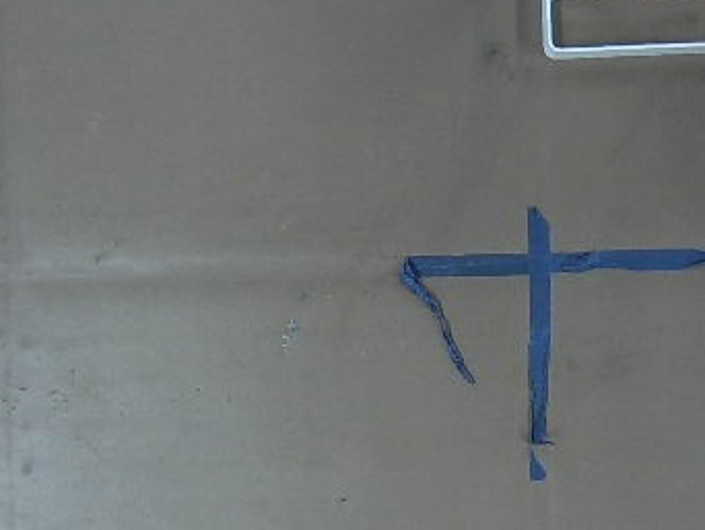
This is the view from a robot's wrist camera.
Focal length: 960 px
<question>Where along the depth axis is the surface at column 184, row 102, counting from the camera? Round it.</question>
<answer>46 centimetres</answer>
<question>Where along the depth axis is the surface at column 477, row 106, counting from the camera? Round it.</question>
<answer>45 centimetres</answer>
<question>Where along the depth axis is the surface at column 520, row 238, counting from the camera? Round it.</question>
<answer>45 centimetres</answer>
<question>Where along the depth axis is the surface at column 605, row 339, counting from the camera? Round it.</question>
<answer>45 centimetres</answer>
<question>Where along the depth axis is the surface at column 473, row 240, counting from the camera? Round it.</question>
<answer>45 centimetres</answer>
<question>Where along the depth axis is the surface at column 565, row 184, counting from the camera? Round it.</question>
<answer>45 centimetres</answer>
